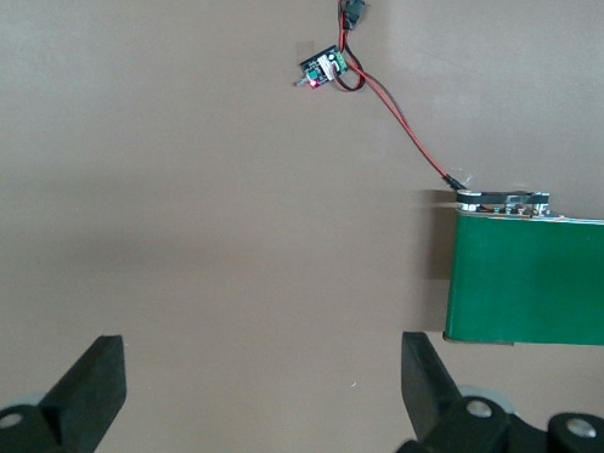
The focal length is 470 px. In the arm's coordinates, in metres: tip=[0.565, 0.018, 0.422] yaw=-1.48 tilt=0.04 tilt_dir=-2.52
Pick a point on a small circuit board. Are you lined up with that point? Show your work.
Small circuit board: pixel (322, 71)
Going straight down, the gripper lands at: (279, 173)
Gap right in the image ~ 0.055 m
Gap up in the image ~ 0.125 m
Image right, in the arm's axes = (cos(yaw), sin(yaw)) = (cos(-1.48), sin(-1.48)) = (0.091, -0.996)
Image up, in the arm's axes = (-sin(yaw), cos(yaw)) = (0.996, 0.091)
Move = gap right * image right + gap up * image up = 0.055 * (0.091, -0.996) + 0.125 * (0.996, 0.091) = (0.130, -0.043) m
Goal = tip + move = (0.565, 0.018) + (0.130, -0.043) = (0.695, -0.025) m
Distance to move = sqrt(0.130**2 + (-0.043)**2) = 0.137 m
Lined up (within 0.02 m)? 0.137 >= 0.02, so no
